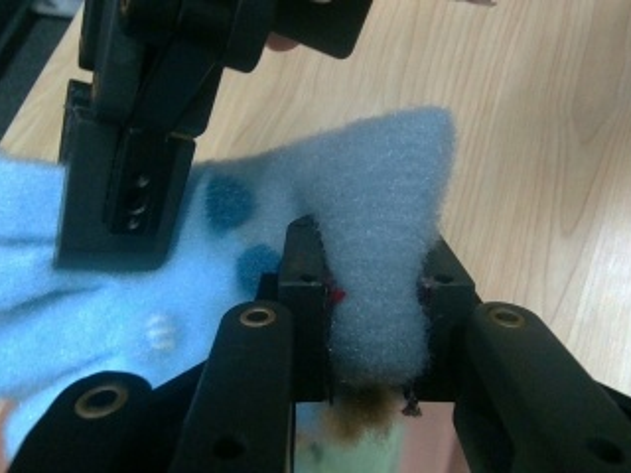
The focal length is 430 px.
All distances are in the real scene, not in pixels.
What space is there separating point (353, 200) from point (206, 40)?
0.045 m

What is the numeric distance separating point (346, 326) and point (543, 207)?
0.659 ft

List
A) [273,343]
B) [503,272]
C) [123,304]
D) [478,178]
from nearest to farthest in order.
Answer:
[273,343] < [123,304] < [503,272] < [478,178]

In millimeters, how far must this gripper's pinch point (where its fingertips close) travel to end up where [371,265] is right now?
31

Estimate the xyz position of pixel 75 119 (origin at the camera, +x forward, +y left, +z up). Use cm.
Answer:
(10.7, 6.1, 3.0)

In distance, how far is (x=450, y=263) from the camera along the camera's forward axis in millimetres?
82

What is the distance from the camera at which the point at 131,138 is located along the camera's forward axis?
0.351ft

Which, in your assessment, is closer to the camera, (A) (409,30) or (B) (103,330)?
(B) (103,330)

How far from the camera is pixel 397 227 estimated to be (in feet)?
0.274

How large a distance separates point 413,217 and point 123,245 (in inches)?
3.18

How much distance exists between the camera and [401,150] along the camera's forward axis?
3.40 inches

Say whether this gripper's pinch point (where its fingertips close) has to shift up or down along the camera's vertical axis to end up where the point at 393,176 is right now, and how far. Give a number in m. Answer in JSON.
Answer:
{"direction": "up", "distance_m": 0.019}

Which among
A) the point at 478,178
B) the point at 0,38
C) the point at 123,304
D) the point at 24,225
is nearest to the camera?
the point at 24,225

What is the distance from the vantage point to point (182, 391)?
6.5 centimetres

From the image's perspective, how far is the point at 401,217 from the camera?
8.4cm

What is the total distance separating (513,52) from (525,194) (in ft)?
0.335

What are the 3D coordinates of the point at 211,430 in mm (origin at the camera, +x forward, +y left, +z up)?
(50, 12, -23)

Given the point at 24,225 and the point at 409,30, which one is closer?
the point at 24,225

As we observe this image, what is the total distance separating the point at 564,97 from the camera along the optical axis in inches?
10.06

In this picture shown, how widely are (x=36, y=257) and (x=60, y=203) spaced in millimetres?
14

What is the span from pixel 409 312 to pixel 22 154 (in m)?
0.429

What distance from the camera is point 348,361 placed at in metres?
0.079

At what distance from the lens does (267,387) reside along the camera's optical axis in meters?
0.057

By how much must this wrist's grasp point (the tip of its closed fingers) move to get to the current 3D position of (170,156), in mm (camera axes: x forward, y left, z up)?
(3, 50, 28)

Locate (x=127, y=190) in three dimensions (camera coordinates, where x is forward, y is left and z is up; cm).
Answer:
(11.2, 4.9, 1.2)

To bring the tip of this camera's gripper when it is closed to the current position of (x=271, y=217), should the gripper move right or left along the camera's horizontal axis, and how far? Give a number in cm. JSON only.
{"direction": "left", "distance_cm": 2.1}

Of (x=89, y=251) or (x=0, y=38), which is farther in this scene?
(x=0, y=38)
